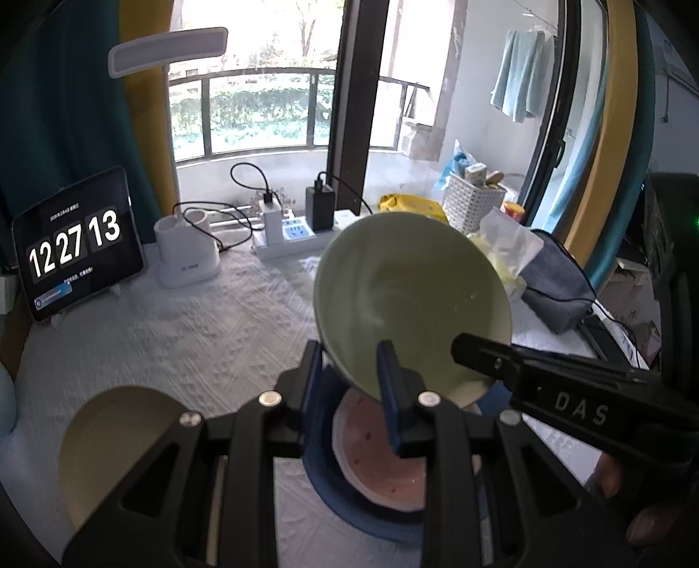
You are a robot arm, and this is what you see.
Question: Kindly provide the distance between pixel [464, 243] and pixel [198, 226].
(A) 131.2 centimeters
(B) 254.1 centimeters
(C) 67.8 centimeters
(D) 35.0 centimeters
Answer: D

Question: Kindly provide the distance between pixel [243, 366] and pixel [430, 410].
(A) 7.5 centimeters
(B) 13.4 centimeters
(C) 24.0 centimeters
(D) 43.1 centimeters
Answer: C

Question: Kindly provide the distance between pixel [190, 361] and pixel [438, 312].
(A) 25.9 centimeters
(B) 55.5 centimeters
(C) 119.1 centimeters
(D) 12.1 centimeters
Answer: A

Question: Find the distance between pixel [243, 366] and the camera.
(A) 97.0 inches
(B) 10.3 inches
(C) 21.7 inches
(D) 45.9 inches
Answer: B

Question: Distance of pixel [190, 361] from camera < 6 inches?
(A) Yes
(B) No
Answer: B

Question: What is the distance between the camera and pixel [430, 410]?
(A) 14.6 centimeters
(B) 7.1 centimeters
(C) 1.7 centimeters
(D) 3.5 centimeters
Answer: B

